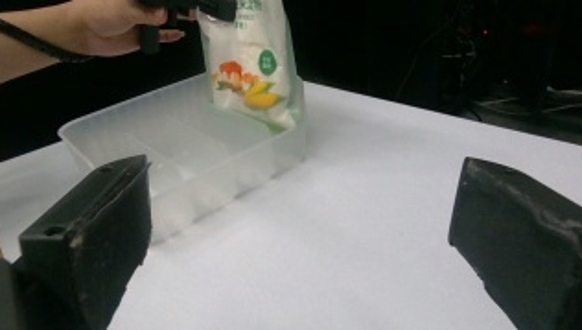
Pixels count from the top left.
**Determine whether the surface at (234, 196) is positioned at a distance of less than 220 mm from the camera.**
no

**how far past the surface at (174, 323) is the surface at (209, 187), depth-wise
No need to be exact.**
About 89 mm.

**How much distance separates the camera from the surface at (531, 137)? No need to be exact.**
About 452 mm from the camera.

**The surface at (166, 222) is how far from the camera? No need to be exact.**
Its depth is about 353 mm.

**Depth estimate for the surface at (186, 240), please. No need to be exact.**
359 mm.

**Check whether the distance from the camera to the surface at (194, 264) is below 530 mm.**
yes

